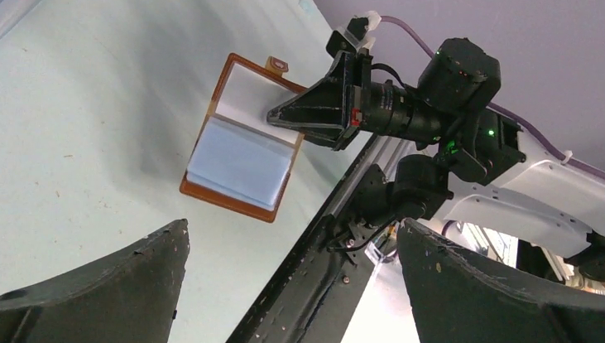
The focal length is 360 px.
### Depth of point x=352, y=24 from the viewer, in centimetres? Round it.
43 centimetres

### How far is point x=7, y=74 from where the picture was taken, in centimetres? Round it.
31 centimetres

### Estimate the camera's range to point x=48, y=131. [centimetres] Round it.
32 centimetres

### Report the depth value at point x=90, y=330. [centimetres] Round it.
8 centimetres

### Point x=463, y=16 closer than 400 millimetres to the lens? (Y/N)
N

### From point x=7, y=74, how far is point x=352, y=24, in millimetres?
357 millimetres

